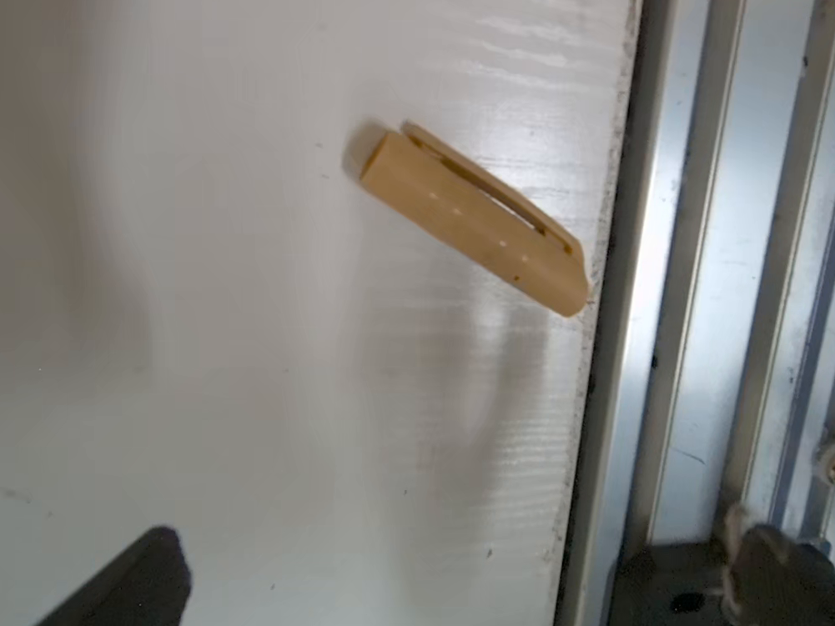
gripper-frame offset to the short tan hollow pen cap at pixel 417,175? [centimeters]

0.8 centimetres left, 4.6 centimetres up, 4.8 centimetres forward

